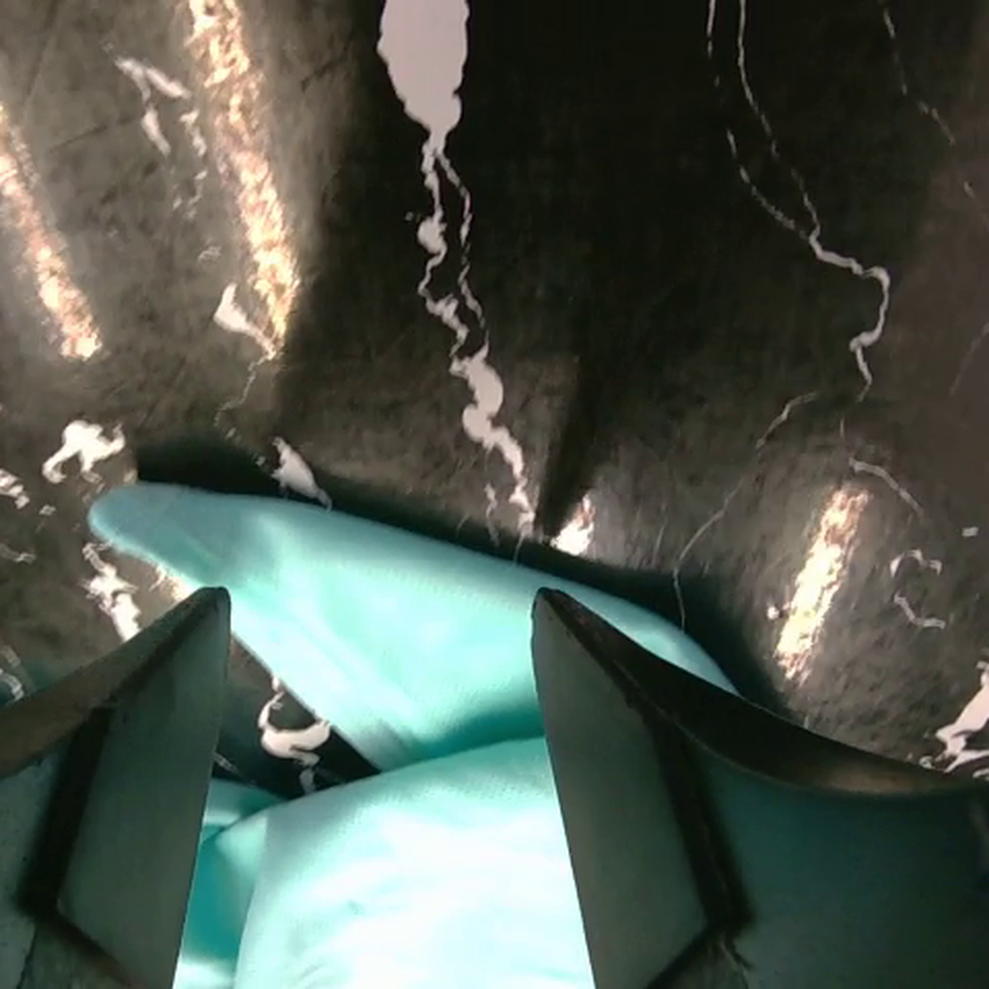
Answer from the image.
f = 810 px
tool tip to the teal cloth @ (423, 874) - 0.101 metres
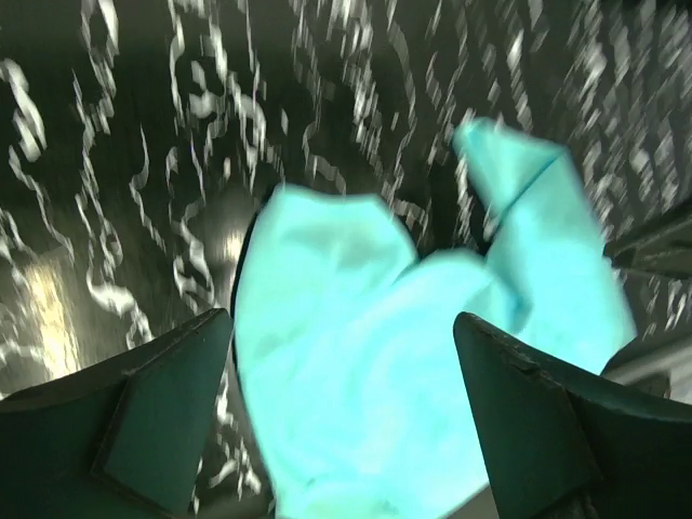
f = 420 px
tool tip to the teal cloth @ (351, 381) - 0.228 metres
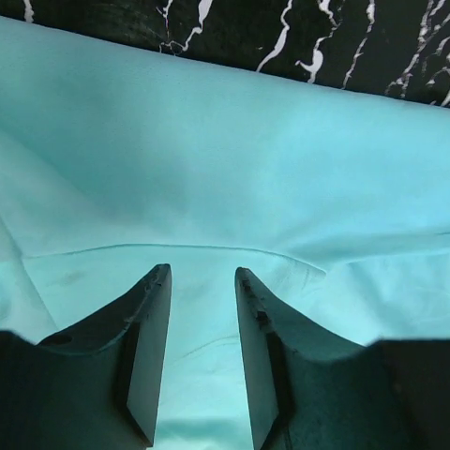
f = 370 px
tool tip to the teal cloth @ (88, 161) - 0.074 metres
